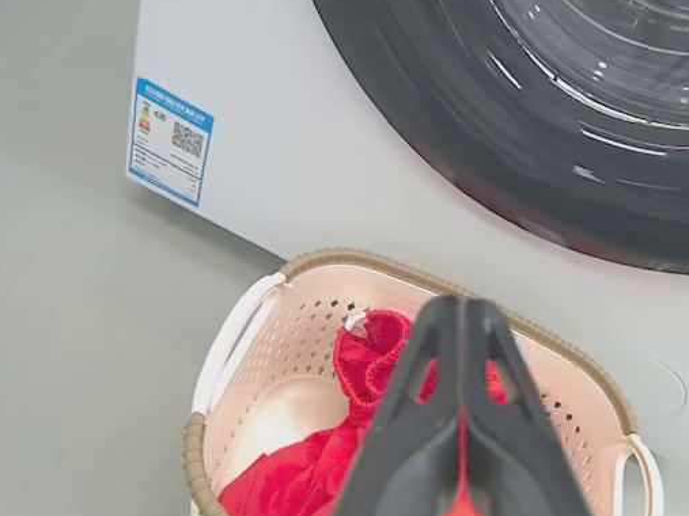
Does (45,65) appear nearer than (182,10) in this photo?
No

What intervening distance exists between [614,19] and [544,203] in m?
0.121

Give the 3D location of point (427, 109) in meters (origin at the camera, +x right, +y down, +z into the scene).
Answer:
(0.051, -0.089, 0.400)

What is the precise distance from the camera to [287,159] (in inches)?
20.27

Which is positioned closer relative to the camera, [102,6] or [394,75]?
[394,75]

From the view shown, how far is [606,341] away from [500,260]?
0.110 m

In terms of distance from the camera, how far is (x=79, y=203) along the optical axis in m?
0.610

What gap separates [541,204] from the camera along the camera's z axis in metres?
0.403

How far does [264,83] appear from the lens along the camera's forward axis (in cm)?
47.7

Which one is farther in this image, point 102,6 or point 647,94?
point 102,6

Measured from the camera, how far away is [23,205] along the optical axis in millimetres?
593

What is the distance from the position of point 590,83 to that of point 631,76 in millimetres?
26

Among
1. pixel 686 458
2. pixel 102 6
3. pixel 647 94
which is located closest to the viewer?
pixel 647 94

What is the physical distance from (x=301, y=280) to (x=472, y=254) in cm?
13.4

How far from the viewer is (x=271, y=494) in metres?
0.435

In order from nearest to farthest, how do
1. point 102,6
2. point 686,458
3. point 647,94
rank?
1. point 647,94
2. point 686,458
3. point 102,6

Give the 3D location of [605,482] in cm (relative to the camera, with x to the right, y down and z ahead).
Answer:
(17.9, 15.7, 44.3)

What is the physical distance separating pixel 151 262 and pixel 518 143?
33.8cm

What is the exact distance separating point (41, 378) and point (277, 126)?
0.236 meters

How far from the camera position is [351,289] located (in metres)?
0.473

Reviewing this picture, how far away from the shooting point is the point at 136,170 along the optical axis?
0.599m

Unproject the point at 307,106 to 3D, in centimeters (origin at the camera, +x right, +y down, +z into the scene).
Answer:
(-2.4, -10.5, 47.3)

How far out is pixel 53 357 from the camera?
51.9 cm
